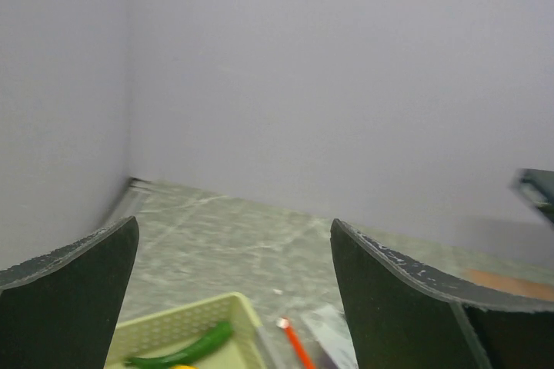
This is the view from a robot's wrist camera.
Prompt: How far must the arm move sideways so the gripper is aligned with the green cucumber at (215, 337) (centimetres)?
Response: Just about 4.2cm left.

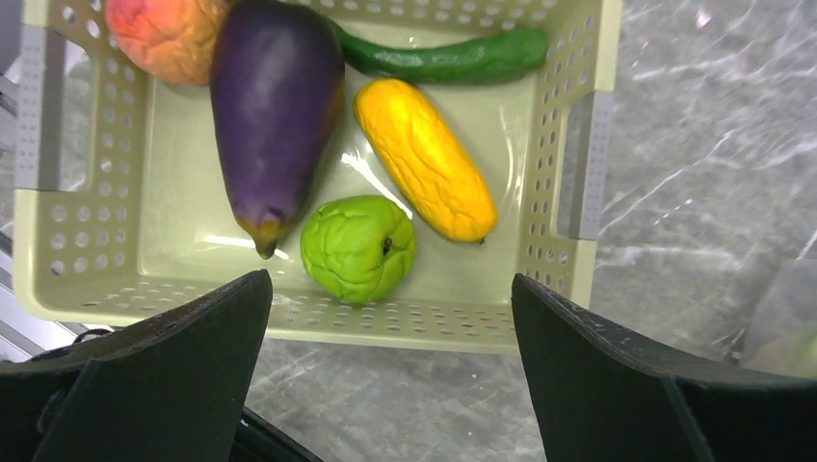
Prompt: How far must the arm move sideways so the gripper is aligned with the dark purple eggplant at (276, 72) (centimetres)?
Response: Just about 6.4cm left.

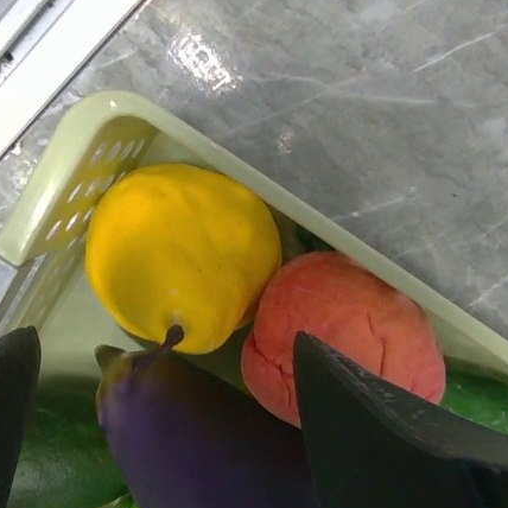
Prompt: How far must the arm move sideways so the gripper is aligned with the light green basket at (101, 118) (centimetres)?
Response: Just about 1.8cm left.

